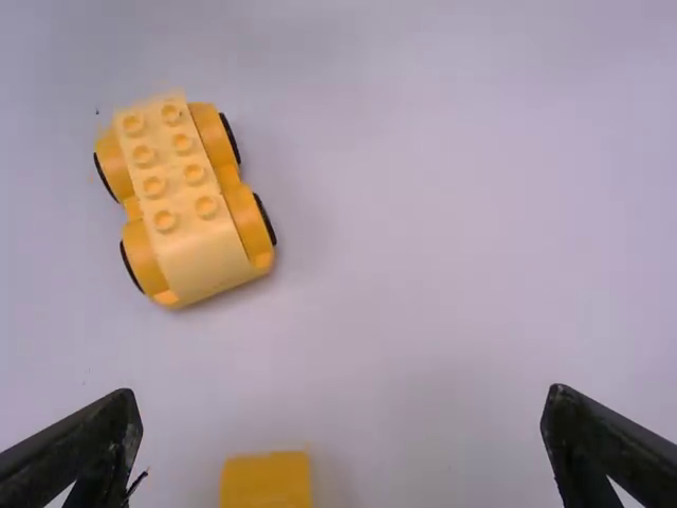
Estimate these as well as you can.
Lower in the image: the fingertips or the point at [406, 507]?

The point at [406, 507].

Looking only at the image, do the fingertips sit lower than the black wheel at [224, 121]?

Yes.

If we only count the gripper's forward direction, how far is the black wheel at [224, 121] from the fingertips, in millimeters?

Roughly 129mm.

